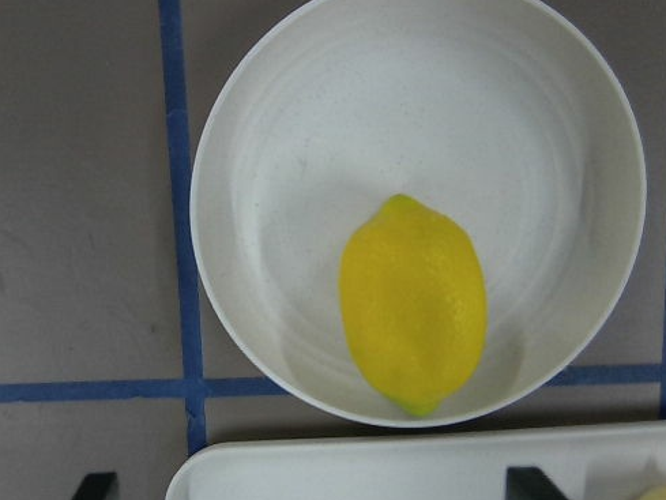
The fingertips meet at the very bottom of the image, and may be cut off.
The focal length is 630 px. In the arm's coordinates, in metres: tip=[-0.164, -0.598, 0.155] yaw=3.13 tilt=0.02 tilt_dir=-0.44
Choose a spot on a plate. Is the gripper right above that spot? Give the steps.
Plate: at (368, 108)
Spot straight below the gripper: (293, 347)
Gap right in the picture ~ 0.037 m
Gap up in the picture ~ 0.110 m
Picture right, in the arm's axes = (cos(yaw), sin(yaw)) = (cos(3.13), sin(3.13)) = (-1.000, 0.012)
Picture up, in the arm's axes = (-sin(yaw), cos(yaw)) = (-0.012, -1.000)
Move = gap right * picture right + gap up * picture up = 0.037 * (-1.000, 0.012) + 0.110 * (-0.012, -1.000) = (-0.038, -0.110) m
Goal = tip + move = (-0.164, -0.598) + (-0.038, -0.110) = (-0.202, -0.708) m
Length of the move = sqrt((-0.038)**2 + (-0.110)**2) = 0.116 m
Lined up (within 0.02 m)? 0.116 >= 0.02, so no
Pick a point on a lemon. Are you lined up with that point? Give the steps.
Lemon: at (411, 301)
Spot straight below the gripper: (293, 347)
Gap right in the picture ~ 0.046 m
Gap up in the picture ~ 0.030 m
Picture right, in the arm's axes = (cos(yaw), sin(yaw)) = (cos(3.13), sin(3.13)) = (-1.000, 0.012)
Picture up, in the arm's axes = (-sin(yaw), cos(yaw)) = (-0.012, -1.000)
Move = gap right * picture right + gap up * picture up = 0.046 * (-1.000, 0.012) + 0.030 * (-0.012, -1.000) = (-0.046, -0.029) m
Goal = tip + move = (-0.164, -0.598) + (-0.046, -0.029) = (-0.210, -0.627) m
Length of the move = sqrt((-0.046)**2 + (-0.029)**2) = 0.054 m
Lined up (within 0.02 m)? 0.054 >= 0.02, so no
